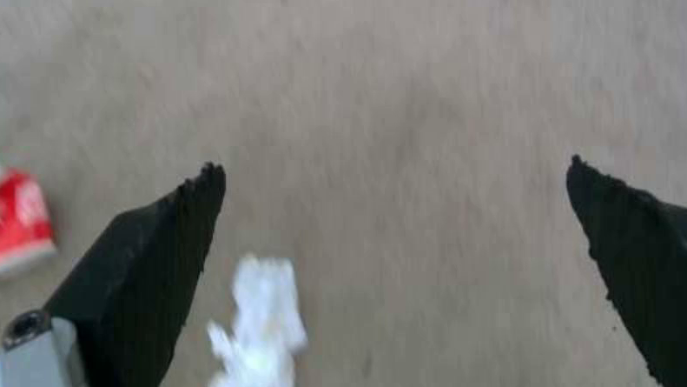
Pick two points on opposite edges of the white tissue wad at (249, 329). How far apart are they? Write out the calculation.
True size ≈ 10.2 cm
Endpoints: (208, 323), (307, 339)
Size in pixels = √((307 - 208)² + (339 - 323)²) = 100 px
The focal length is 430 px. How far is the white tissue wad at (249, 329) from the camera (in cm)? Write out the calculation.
Distance from the camera = focal length · true size / size in pixels = 430 · 10.2 / 100 = 43.9 cm
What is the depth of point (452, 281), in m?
0.443
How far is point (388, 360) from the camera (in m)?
0.408
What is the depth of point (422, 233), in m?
0.472
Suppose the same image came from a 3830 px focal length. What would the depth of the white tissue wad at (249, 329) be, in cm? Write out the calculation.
Distance from the camera = focal length · true size / size in pixels = 3830 · 10.2 / 100 = 390.7 cm
